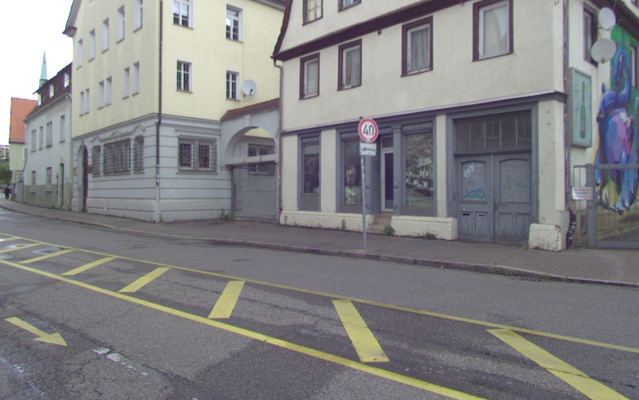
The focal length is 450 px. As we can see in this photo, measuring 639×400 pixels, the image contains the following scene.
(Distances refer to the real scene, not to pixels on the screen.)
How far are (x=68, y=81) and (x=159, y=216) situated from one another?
55.4 ft

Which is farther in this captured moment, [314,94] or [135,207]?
[135,207]

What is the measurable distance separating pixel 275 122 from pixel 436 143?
289 inches

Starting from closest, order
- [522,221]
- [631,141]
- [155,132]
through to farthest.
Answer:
[522,221], [631,141], [155,132]

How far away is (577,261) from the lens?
9269mm

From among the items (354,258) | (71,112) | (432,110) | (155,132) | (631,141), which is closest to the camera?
(354,258)

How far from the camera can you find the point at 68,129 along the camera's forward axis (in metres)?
27.4

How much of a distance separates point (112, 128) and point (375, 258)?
17.2 meters

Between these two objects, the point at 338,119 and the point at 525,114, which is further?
the point at 338,119

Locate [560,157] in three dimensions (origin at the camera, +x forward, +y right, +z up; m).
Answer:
(10.74, 5.71, 1.00)

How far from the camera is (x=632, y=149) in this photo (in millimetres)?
14742

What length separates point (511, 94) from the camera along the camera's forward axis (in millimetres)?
11296

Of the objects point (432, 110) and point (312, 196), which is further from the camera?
point (312, 196)

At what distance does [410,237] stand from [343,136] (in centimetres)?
428

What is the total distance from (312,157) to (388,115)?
12.1 ft

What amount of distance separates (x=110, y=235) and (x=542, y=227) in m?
13.4

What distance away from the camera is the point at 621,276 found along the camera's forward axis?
8.08m

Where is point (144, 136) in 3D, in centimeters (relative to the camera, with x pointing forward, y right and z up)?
(1935, -776, 274)

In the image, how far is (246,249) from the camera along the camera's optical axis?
11.8 metres

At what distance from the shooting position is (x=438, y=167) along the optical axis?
12776mm

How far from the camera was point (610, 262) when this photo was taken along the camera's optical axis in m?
9.25

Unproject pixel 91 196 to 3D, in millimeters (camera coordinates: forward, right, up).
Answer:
(24513, -12813, 198)

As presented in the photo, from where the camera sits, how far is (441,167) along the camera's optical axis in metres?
12.7
